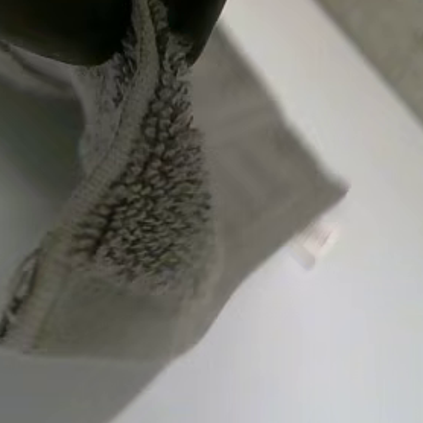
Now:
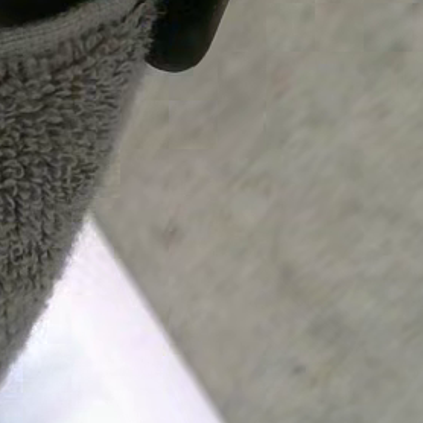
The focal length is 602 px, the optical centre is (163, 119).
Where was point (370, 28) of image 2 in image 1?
out of view
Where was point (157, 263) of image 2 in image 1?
[417, 69]
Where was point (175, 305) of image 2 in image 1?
out of view
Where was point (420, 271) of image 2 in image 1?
out of view
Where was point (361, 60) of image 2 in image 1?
out of view
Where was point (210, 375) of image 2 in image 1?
out of view
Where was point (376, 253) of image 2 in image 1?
out of view
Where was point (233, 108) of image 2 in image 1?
out of view
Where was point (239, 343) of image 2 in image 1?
out of view
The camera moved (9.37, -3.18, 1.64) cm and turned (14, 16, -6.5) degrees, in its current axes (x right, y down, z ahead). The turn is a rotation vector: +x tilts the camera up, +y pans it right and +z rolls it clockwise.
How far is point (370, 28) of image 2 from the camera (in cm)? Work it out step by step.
In image 1: out of view, so can't triangulate
Depth ≈ 64.8 cm
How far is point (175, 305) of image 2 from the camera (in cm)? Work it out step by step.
In image 1: out of view, so can't triangulate
Depth ≈ 69.8 cm
